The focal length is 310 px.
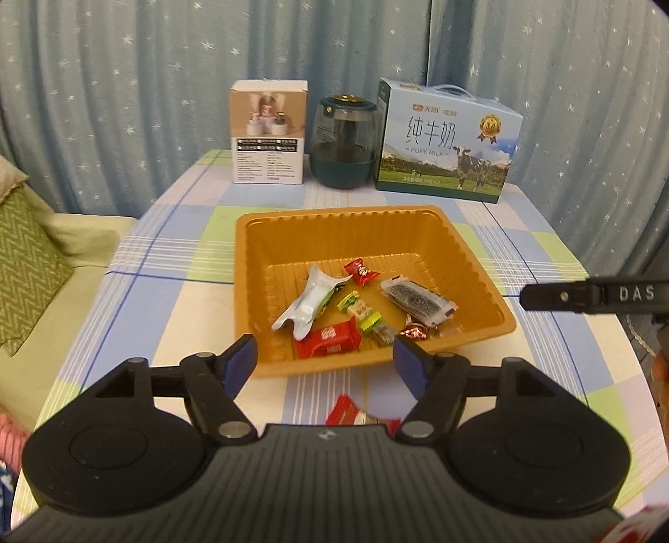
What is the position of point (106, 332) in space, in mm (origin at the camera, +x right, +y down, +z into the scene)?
(-261, 81, 298)

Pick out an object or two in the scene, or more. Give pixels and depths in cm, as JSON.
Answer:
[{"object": "orange plastic tray", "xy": [418, 234], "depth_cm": 42.1}, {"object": "red wafer pack", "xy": [328, 343], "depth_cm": 29.1}, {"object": "red-and-white snack", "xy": [347, 412], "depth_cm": 23.9}, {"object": "white box", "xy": [269, 132], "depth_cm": 50.9}, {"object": "pure milk carton", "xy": [448, 140], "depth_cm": 51.1}, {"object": "silver pouch", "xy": [312, 301], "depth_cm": 33.2}]

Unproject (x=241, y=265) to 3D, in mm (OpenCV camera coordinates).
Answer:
(-87, 1, 310)

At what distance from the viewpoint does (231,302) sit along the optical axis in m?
0.356

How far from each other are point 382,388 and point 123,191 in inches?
38.90

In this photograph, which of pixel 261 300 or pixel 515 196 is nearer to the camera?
pixel 261 300

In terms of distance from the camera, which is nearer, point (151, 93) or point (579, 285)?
point (579, 285)

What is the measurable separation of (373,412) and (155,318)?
262 mm

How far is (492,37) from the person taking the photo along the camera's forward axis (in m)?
0.506

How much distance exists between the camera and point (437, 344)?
0.255m

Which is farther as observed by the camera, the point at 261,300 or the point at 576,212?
the point at 576,212

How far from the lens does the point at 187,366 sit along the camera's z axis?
89 millimetres

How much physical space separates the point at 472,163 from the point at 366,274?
0.350m

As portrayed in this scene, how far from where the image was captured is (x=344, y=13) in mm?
567

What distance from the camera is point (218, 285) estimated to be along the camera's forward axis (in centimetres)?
37.2

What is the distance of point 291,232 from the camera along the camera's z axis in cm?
38.5

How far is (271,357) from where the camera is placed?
0.297 metres

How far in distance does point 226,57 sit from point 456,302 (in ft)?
2.295
